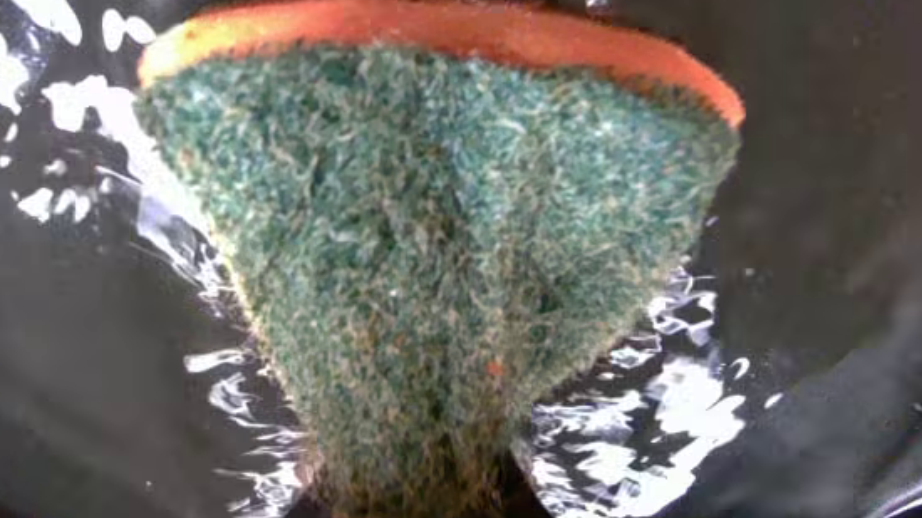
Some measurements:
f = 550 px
The TCP must translate sideways to align with the green-faced scouring sponge @ (424, 255), by 0.1 centimeters right.
